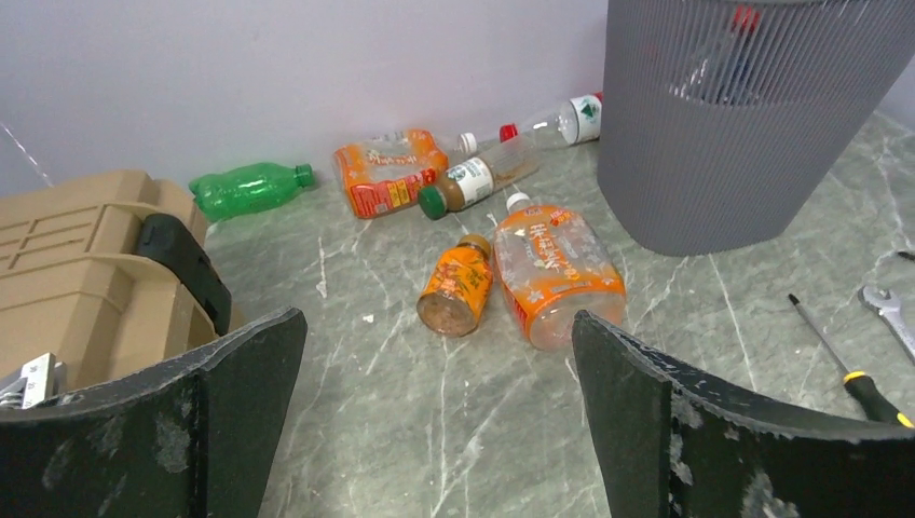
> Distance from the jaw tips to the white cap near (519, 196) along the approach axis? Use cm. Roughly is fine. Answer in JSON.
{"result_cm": 33}
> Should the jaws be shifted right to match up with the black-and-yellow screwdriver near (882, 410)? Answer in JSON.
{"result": true}
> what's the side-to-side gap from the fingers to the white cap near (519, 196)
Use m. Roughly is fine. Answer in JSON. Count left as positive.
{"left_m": -0.08}
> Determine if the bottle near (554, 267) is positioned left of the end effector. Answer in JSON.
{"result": false}
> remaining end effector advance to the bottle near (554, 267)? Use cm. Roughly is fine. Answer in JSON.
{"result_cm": 20}
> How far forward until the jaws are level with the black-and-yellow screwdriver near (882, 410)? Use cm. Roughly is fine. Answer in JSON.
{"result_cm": 7}
